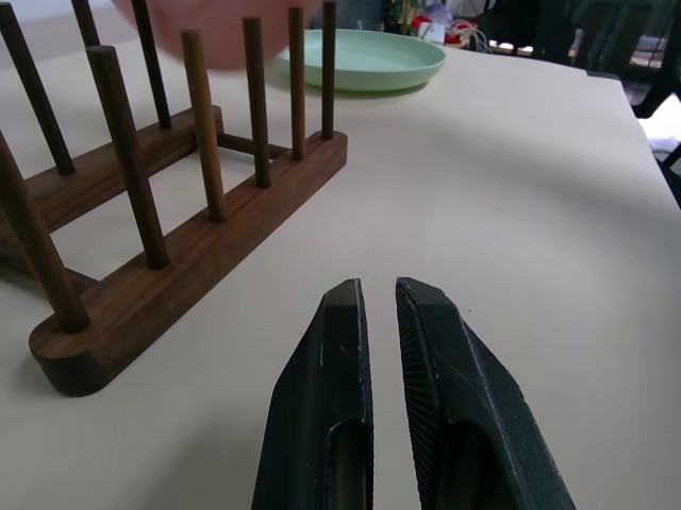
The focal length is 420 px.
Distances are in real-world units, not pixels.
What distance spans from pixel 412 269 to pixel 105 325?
0.129 metres

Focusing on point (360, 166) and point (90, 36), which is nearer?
point (90, 36)

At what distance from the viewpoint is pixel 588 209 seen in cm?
25.9

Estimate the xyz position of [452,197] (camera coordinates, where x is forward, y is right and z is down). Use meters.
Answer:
(0.259, 0.069, -0.038)

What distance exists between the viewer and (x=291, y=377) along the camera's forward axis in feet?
0.229

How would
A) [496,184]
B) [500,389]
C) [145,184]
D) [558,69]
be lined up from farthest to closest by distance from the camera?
[558,69] → [496,184] → [145,184] → [500,389]

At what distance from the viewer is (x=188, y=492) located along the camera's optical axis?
11.5cm

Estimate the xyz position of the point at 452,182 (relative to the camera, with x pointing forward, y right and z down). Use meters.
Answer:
(0.275, 0.074, -0.050)

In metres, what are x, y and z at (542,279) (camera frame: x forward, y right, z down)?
(0.200, 0.097, 0.010)

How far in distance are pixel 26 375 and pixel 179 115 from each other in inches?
8.19

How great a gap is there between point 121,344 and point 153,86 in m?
0.184

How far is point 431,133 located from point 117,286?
269 mm

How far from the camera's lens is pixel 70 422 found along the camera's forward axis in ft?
0.428

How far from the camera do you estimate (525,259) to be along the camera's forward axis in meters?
0.212

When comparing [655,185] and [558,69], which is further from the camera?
[558,69]

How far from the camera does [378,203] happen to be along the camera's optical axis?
249mm

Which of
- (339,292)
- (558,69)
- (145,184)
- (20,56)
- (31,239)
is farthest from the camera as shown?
(558,69)

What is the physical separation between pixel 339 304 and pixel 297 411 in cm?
2.6

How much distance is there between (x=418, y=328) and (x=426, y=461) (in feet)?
0.072

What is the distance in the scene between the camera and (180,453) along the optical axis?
0.408 feet

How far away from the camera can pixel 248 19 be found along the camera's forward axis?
16.9cm

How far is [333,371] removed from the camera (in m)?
0.065

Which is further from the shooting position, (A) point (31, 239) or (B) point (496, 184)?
(B) point (496, 184)
